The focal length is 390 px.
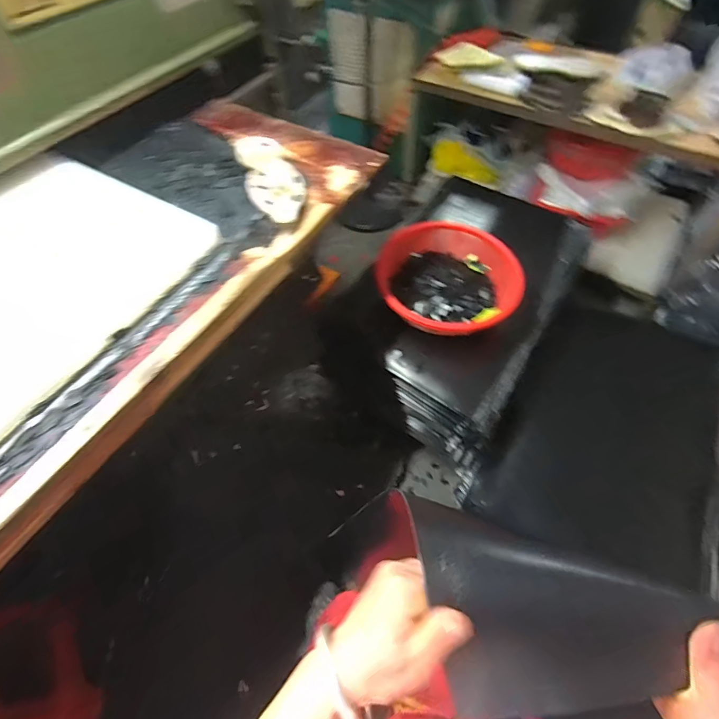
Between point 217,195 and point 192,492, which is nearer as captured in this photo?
point 217,195

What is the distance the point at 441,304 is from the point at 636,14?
193.9cm

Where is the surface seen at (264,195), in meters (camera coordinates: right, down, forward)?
(-0.182, -0.317, 0.727)

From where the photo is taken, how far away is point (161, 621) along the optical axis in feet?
4.160

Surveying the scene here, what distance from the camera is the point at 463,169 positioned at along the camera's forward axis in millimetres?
1674

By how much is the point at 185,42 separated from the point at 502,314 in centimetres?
106.0

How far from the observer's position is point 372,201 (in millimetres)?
2044

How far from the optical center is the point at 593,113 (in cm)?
120.6

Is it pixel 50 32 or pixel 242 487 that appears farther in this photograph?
pixel 242 487

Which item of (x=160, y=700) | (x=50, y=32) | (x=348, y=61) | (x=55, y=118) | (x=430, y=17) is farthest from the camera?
(x=348, y=61)

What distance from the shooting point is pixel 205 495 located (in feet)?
4.648

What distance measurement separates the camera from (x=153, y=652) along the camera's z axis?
1.233m

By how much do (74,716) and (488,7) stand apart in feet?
8.910

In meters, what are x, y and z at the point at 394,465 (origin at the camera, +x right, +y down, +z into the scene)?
(0.123, 0.366, 1.392)

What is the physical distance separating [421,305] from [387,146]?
1177 mm

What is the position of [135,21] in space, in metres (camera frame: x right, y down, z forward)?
(-0.499, -0.756, 0.823)

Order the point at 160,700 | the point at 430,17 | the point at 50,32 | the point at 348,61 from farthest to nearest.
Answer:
the point at 348,61 > the point at 430,17 > the point at 160,700 > the point at 50,32

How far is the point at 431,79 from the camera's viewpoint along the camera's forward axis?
4.712 ft

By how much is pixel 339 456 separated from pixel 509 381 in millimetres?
692

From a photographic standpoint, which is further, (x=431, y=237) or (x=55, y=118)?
(x=431, y=237)

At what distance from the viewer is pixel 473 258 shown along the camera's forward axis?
1.183 metres

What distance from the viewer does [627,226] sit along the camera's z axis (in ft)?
4.929

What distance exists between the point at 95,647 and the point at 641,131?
7.148 feet
